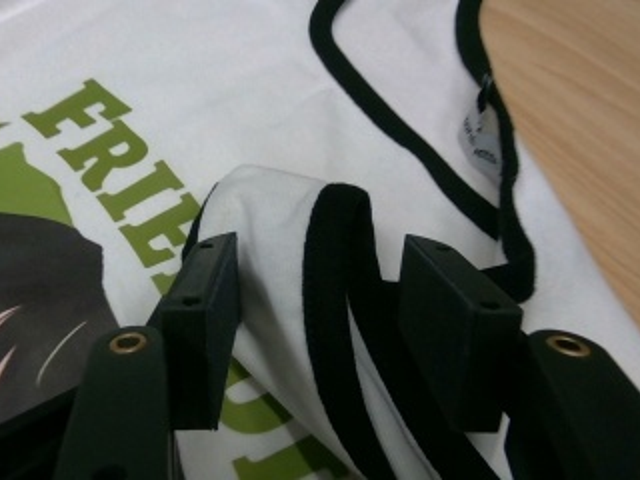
excess range of the spot at pixel (607, 127) relative to the spot at pixel (57, 75) = 1.0 inches.
the shoulder strap @ (337, 301) vs the spot at pixel (369, 67) closest = The shoulder strap @ (337, 301).
the spot at pixel (565, 71) range from camera = 7.5 inches.
farther target (the spot at pixel (451, 455), the spot at pixel (413, 145)) = The spot at pixel (413, 145).
straight-line distance the spot at pixel (57, 75) to the spot at pixel (463, 91) = 5.9 inches.
point-to-point distance the shoulder strap @ (337, 301)–the spot at pixel (565, 71) = 6.4 inches.
measured depth of the spot at pixel (463, 91) = 6.7 inches.
